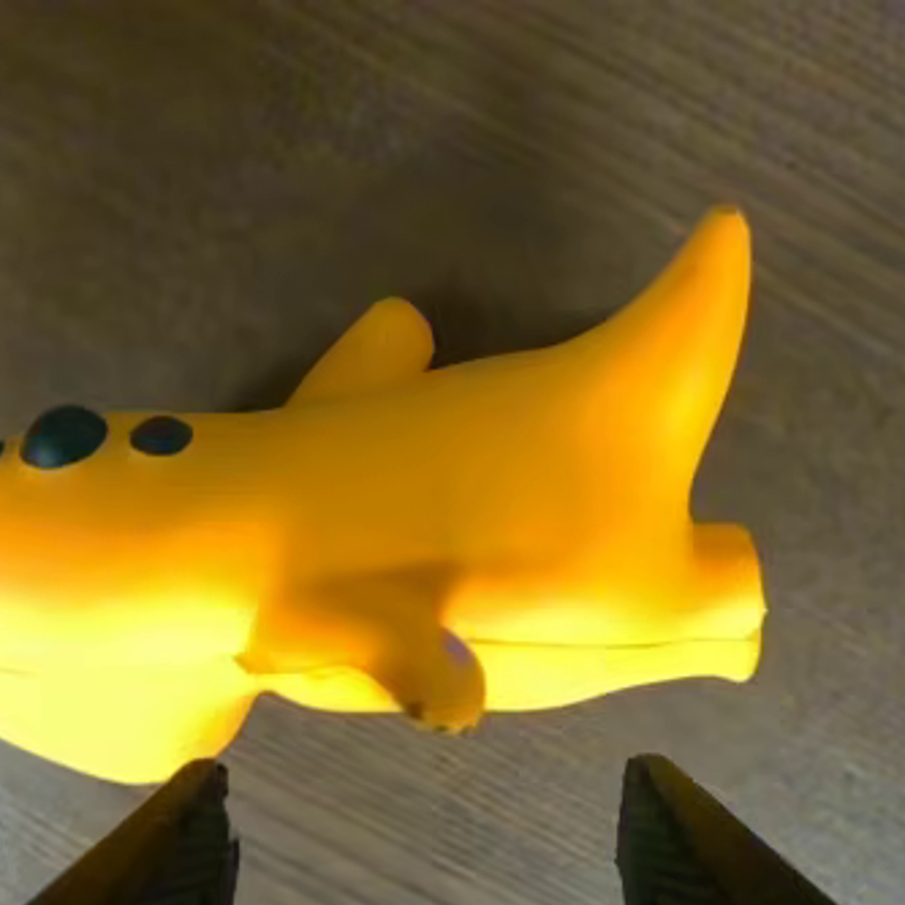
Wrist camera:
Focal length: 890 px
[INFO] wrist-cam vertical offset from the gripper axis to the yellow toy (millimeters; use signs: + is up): 6
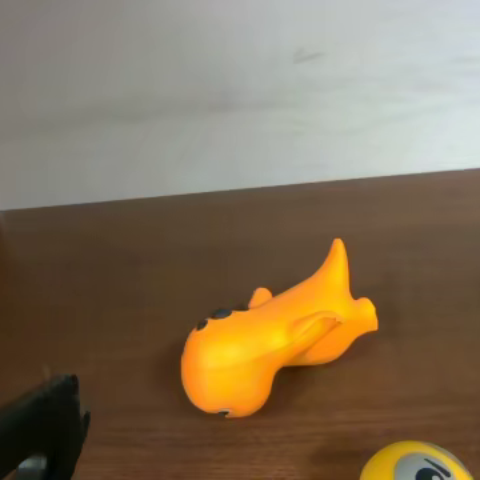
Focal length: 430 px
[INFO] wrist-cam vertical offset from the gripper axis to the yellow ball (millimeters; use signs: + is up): -102
